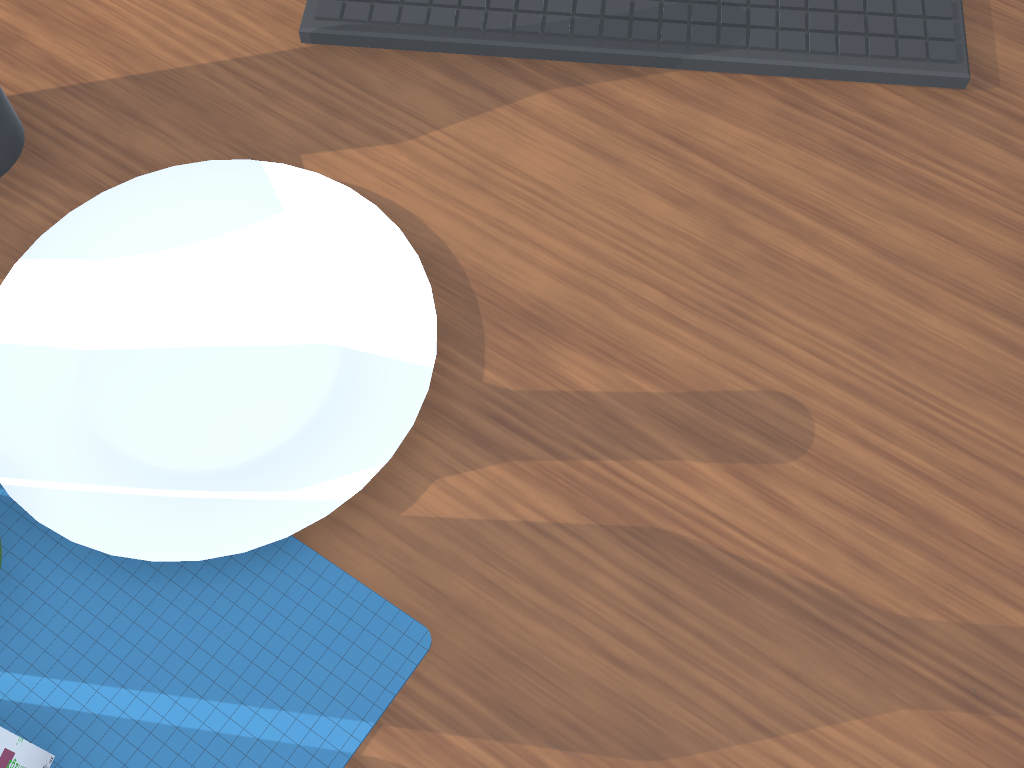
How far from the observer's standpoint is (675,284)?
0.672 meters

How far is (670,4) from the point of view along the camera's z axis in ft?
2.485

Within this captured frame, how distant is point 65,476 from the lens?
604 mm

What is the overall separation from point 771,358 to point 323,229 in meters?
0.270

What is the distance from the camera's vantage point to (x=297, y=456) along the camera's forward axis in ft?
2.003

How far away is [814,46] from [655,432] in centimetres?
29.1

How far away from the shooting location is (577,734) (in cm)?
55.0

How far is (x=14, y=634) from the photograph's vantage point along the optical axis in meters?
0.575

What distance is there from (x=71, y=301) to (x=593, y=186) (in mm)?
315

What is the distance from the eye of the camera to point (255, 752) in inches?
21.48

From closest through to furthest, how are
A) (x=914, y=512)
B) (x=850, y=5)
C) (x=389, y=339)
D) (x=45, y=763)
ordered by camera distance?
(x=45, y=763) → (x=914, y=512) → (x=389, y=339) → (x=850, y=5)

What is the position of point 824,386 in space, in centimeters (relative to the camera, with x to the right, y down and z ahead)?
(17.3, 0.1, 63.8)

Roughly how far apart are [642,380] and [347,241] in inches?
7.50

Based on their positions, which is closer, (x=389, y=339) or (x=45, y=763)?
(x=45, y=763)

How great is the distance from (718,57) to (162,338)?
0.388 meters

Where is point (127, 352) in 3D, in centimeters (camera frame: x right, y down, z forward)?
(-21.7, -1.8, 64.8)

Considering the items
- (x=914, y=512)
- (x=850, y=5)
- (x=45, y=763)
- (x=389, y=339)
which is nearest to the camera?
(x=45, y=763)

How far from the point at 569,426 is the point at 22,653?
11.86 inches

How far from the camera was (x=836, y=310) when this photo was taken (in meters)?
0.662

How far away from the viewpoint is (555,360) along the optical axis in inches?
25.53

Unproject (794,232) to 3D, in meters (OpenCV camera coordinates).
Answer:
(0.169, -0.091, 0.688)
